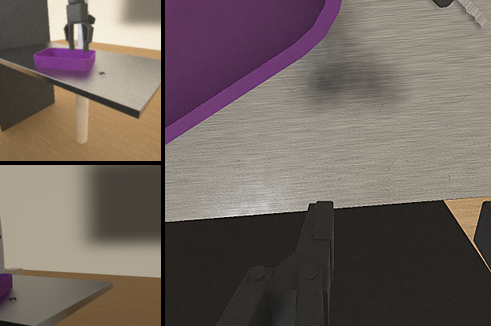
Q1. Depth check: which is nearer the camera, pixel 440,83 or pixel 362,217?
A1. Pixel 440,83.

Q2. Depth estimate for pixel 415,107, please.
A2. ~20.4 centimetres.

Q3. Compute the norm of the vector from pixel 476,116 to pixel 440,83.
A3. ~4.0 centimetres.

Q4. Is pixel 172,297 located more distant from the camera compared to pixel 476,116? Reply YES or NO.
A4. YES.

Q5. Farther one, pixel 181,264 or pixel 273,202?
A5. Pixel 181,264.

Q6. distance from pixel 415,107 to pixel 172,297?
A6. ~64.8 centimetres.

